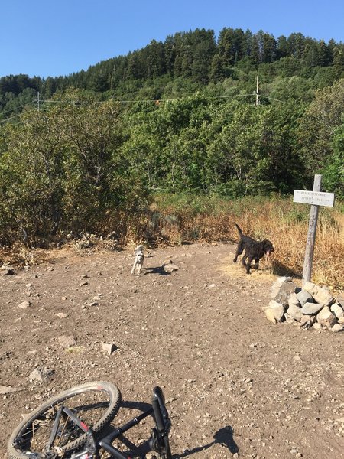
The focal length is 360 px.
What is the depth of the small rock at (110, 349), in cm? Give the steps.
Endpoints: (101, 348), (118, 348)
Physical size ≈ 18.5 cm
Size in the image = 118 − 101 = 17 px
Depth = focal length × physical size ÷ size in the image = 360 × 18.5 ÷ 17 = 391.8 cm
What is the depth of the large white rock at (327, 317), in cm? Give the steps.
Endpoints: (319, 311), (334, 324)
Physical size ≈ 23.9 cm
Size in the image = √((334 − 319)² + (324 − 311)²) = 20 px
Depth = focal length × physical size ÷ size in the image = 360 × 23.9 ÷ 20 = 430.2 cm
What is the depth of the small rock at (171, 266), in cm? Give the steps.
Endpoints: (162, 266), (178, 266)
Physical size ≈ 32.1 cm
Size in the image = 178 − 162 = 16 px
Depth = focal length × physical size ÷ size in the image = 360 × 32.1 ÷ 16 = 722.2 cm
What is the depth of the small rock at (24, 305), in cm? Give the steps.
Endpoints: (18, 307), (29, 302)
Physical size ≈ 17.5 cm
Size in the image = √((29 − 18)² + (307 − 302)²) = 12 px
Depth = focal length × physical size ÷ size in the image = 360 × 17.5 ÷ 12 = 525.0 cm
